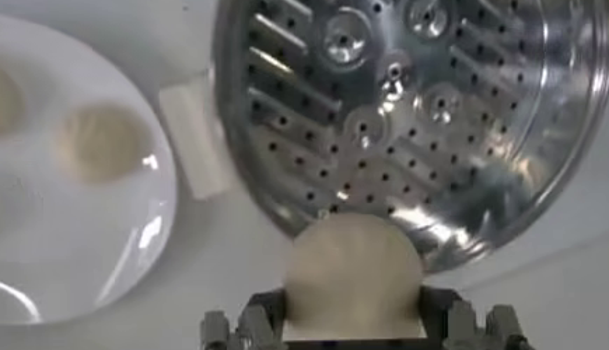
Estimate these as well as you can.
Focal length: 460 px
Can you tell me which is farther away, pixel x=38, y=171 or pixel x=237, y=137? Pixel x=38, y=171.
Does pixel x=97, y=275 fall at a range of less than 1 m from the camera? Write 1 for yes and 0 for no. 1
Could you tell me how far apart pixel x=297, y=118 and pixel x=97, y=275 really are? 0.311 m.
Would you say pixel x=224, y=123 sits under 0.2 m away from the camera? Write 1 for yes and 0 for no. 0
